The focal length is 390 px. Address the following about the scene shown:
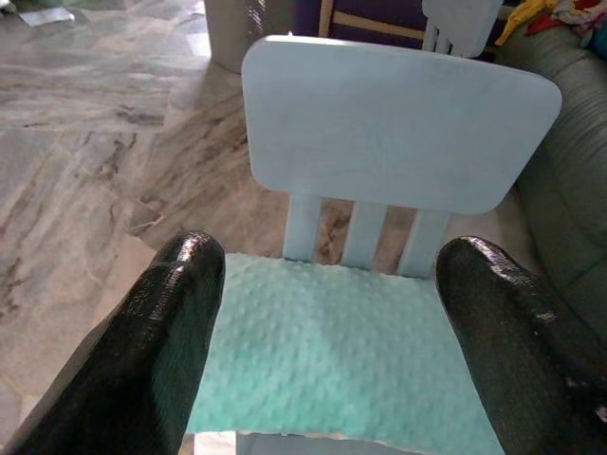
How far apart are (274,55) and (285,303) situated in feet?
0.959

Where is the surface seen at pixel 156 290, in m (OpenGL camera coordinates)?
(-0.028, -0.012, -0.072)

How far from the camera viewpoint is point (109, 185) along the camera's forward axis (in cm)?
110.4

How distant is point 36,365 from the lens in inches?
30.62

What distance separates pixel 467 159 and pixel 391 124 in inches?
4.24

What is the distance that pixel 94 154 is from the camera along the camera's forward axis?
118.4 centimetres

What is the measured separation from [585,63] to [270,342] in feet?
3.691

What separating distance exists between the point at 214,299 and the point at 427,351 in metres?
0.434

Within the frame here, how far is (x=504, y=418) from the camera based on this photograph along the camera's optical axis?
0.074 metres

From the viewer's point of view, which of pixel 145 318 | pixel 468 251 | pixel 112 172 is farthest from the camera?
pixel 112 172

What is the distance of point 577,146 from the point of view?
2.965 feet

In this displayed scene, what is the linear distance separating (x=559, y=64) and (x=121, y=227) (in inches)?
50.88

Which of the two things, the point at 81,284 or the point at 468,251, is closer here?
the point at 468,251

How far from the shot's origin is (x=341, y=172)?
0.485 meters

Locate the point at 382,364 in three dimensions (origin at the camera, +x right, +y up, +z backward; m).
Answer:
(0.090, -0.161, -0.453)

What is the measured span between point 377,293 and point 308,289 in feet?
0.303

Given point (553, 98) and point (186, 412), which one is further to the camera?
point (553, 98)

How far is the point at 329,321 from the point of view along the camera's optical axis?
0.476 m

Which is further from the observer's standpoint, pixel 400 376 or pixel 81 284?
pixel 81 284

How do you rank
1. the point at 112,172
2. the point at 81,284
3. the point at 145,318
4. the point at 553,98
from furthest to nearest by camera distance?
1. the point at 112,172
2. the point at 81,284
3. the point at 553,98
4. the point at 145,318

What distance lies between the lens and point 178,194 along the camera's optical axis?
110.9cm

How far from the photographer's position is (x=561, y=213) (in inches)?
36.29

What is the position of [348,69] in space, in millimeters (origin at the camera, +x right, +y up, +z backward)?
(46, 173, -417)
